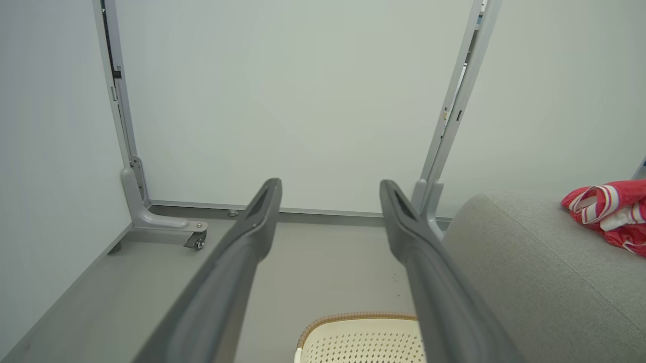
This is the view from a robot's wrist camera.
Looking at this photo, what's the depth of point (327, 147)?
~0.815 m
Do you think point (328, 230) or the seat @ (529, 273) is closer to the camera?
the seat @ (529, 273)
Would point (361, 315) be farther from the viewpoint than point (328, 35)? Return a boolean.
false
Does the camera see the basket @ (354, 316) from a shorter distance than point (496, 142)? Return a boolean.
true
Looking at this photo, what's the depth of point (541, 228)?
~0.495 m
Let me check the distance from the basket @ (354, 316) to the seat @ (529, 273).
~0.346 m
